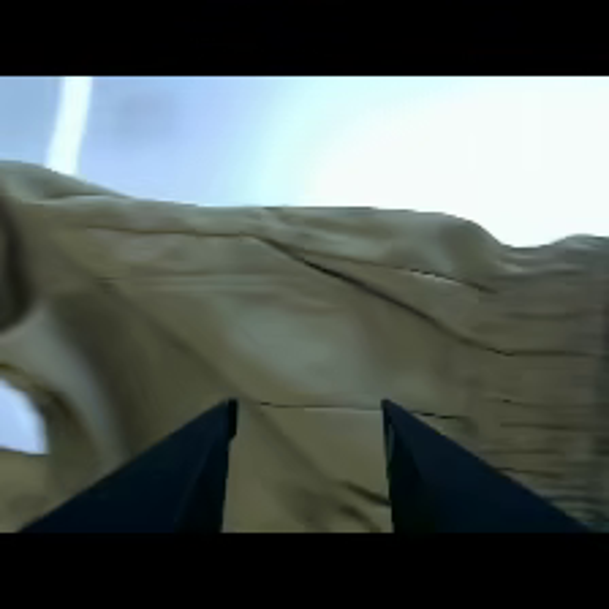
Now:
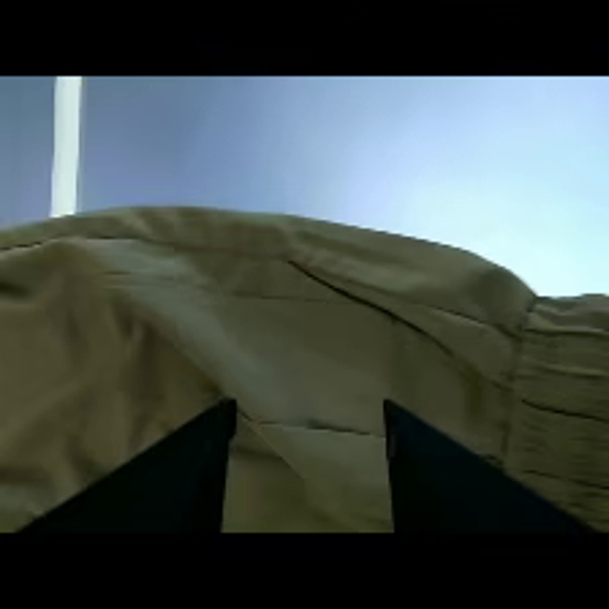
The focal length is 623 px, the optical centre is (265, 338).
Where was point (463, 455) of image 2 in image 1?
on the gripper
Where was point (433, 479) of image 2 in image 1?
on the gripper
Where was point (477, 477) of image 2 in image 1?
on the gripper
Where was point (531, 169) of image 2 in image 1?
out of view
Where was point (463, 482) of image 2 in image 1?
on the gripper
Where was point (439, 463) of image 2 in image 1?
on the gripper
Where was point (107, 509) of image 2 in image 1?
on the gripper
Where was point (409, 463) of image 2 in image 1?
on the gripper
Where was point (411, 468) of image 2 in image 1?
on the gripper
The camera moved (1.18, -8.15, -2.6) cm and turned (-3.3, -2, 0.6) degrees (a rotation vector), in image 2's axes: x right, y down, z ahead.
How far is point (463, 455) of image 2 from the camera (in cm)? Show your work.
Same point in image 1: it moves with the camera, so can't triangulate
Depth ~ 13.0 cm
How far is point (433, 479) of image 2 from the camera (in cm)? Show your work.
Same point in image 1: it moves with the camera, so can't triangulate
Depth ~ 12.2 cm
